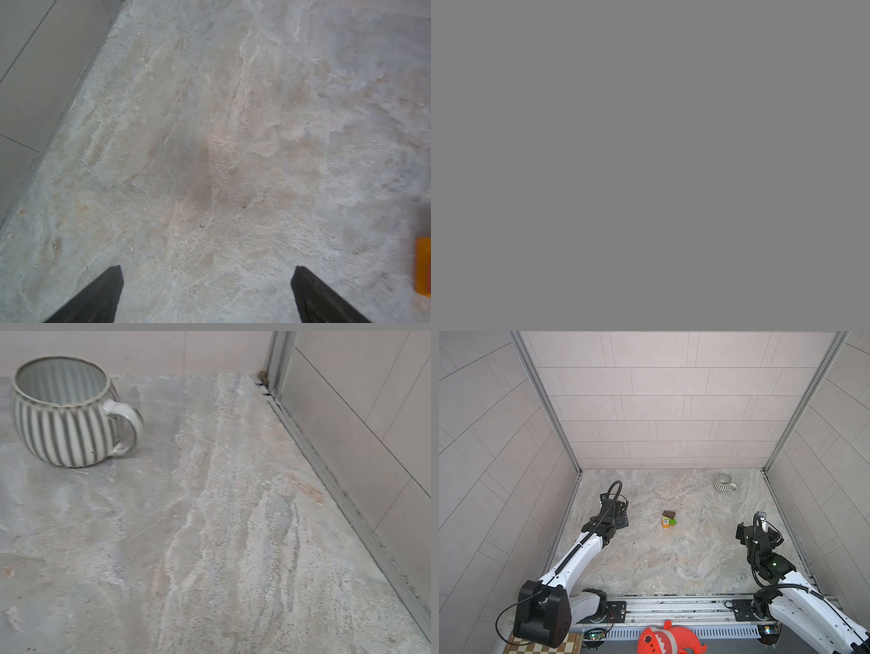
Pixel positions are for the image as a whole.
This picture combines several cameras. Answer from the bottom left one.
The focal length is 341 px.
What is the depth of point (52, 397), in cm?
36.2
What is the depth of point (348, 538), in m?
0.375
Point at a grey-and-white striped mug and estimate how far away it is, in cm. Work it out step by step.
Position in the image: (66, 422)
Edge pixels: (13, 413), (137, 411)
Size in pixels = sqrt((137 - 13)**2 + (413 - 411)**2) = 124 px
True size ~ 11.2 cm
Distance from the camera = focal length * true size / size in pixels = 341 * 11.2 / 124 = 30.8 cm
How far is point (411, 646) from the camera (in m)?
0.307
